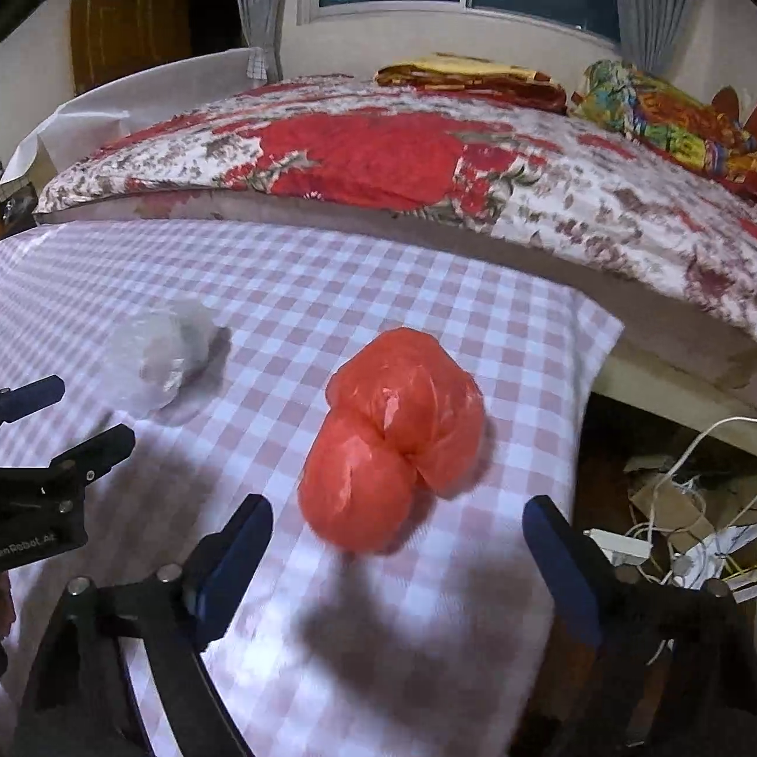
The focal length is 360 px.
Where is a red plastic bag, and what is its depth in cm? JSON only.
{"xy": [392, 437], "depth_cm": 14.7}
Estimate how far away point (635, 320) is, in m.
0.311
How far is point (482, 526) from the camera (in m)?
0.166
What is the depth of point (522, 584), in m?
0.147
